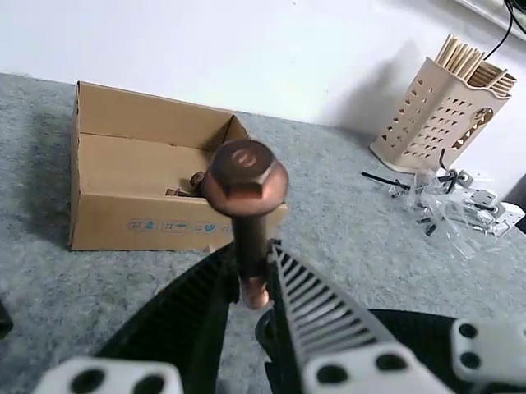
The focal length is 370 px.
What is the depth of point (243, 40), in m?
0.457
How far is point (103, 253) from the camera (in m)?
0.252
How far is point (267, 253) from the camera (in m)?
0.116
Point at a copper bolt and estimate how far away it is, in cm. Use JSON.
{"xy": [245, 176], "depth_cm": 8.9}
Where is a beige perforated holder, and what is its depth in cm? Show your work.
Location: (444, 115)
Edge pixels: (408, 171), (465, 82)
Span in the image = sqrt((465 - 408)**2 + (171 - 82)**2) = 106 px
Actual span ~ 14.8 cm
Distance = focal length * actual span / span in the image = 370 * 14.8 / 106 = 51.7 cm
